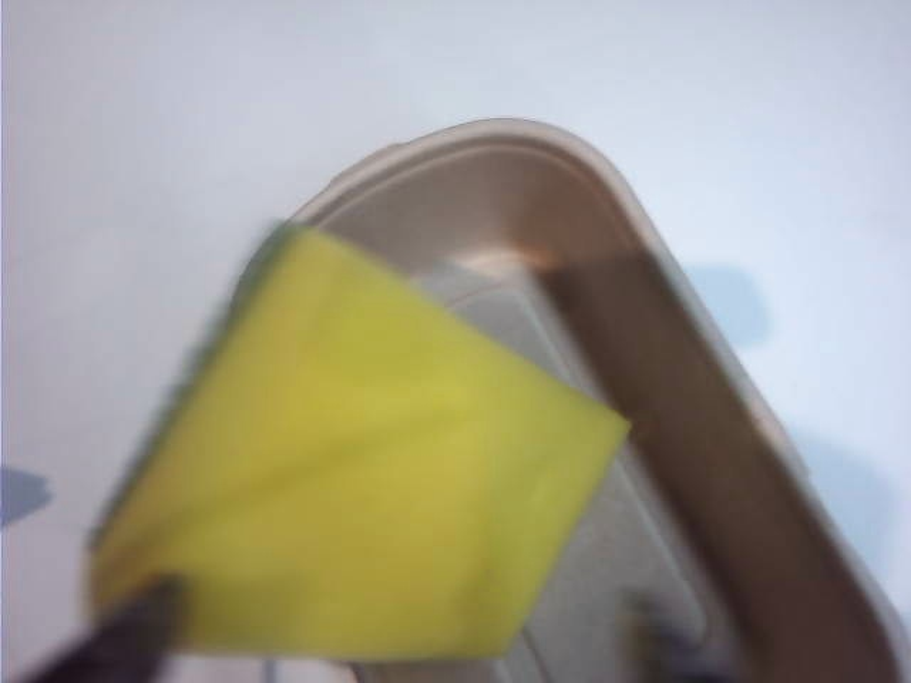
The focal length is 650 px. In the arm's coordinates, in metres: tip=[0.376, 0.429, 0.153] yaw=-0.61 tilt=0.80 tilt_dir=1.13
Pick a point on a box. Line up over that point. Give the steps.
Box: at (683, 413)
Going straight down, the gripper lands at: (500, 542)
Gap right in the picture ~ 0.052 m
Gap up in the picture ~ 0.036 m
Picture right, in the arm's axes = (cos(yaw), sin(yaw)) = (cos(-0.61), sin(-0.61)) = (0.820, -0.573)
Picture up, in the arm's axes = (-sin(yaw), cos(yaw)) = (0.573, 0.820)
Move = gap right * picture right + gap up * picture up = 0.052 * (0.820, -0.573) + 0.036 * (0.573, 0.820) = (0.063, 0.000) m
New position = tip + move = (0.376, 0.429) + (0.063, 0.000) = (0.439, 0.429) m
Distance to move = sqrt(0.063**2 + 0.000**2) = 0.063 m
Already lined up (within 0.02 m)? 0.063 >= 0.02, so no
